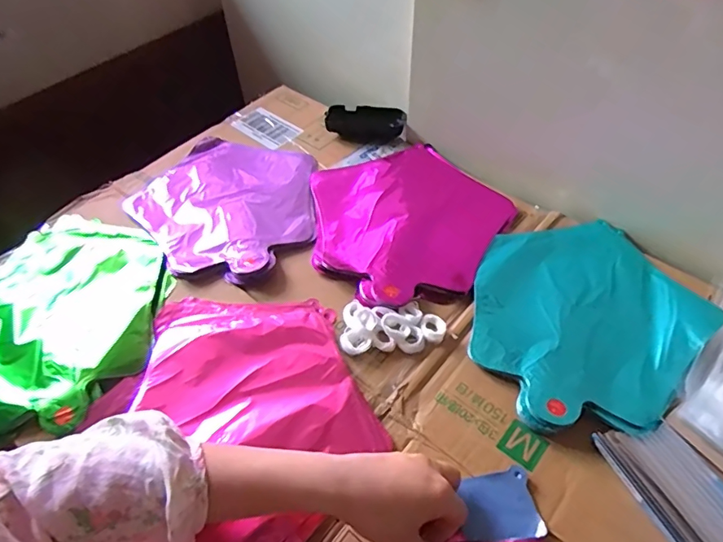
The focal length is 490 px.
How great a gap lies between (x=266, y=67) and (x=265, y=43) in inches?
2.81

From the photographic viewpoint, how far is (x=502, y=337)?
19.29 inches

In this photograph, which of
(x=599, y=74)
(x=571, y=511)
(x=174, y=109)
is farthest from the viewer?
(x=174, y=109)

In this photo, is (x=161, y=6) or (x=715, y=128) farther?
(x=161, y=6)

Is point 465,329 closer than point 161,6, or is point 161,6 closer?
point 465,329

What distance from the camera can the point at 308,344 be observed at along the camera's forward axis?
48.2 centimetres

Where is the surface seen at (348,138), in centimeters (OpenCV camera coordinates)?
(-2.0, -19.1, 71.5)

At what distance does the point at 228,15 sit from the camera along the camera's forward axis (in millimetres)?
1126

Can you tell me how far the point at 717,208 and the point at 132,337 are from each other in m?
0.640

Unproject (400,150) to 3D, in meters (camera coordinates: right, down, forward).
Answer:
(0.055, -0.171, 0.705)

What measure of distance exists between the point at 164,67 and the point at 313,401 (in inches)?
26.74

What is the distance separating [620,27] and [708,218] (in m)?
0.229

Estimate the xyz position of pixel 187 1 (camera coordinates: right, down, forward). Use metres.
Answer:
(-0.436, -0.675, 1.214)

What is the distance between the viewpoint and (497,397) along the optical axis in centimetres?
46.1

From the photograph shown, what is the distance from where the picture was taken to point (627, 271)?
0.548m

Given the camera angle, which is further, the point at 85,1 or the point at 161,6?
the point at 161,6

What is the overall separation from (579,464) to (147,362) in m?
0.404

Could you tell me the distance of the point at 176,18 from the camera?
4.022 ft

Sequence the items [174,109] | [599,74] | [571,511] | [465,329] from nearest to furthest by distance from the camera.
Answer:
[571,511] < [465,329] < [599,74] < [174,109]

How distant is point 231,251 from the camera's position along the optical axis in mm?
558

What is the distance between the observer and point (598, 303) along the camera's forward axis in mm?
517

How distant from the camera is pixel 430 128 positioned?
684mm

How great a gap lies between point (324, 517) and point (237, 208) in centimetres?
37.0
